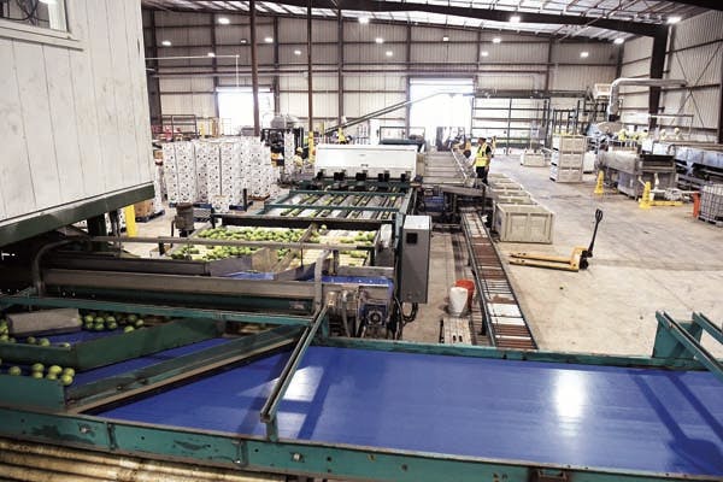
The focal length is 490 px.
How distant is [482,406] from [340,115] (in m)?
30.5

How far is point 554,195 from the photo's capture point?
59.0ft

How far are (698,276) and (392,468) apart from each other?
30.2 ft

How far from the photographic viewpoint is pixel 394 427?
2.55 meters

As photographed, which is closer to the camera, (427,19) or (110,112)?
(110,112)

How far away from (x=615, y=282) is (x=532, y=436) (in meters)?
7.30

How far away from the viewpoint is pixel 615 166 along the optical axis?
1852 centimetres

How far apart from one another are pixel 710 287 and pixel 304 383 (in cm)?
857

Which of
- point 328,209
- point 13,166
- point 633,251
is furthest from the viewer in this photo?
point 633,251

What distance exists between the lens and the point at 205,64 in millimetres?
34062

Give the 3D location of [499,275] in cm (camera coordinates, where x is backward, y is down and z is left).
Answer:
(-766, 54, -216)

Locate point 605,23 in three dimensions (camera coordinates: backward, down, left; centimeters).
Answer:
(-2278, -1013, -1136)

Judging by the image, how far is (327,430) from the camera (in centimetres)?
251

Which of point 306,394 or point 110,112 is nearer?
point 306,394

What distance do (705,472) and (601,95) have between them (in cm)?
2537

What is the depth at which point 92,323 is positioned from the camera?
3467 millimetres

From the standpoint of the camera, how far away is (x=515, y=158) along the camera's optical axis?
31734 millimetres

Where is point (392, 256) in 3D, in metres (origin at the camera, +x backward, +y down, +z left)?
(-4.82, 0.15, -0.30)

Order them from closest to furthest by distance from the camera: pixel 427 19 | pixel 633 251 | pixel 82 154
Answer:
pixel 82 154 → pixel 633 251 → pixel 427 19

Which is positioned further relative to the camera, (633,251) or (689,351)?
(633,251)

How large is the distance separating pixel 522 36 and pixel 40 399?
33.7m

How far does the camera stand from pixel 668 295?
8156 millimetres

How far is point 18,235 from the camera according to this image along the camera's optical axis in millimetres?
2707
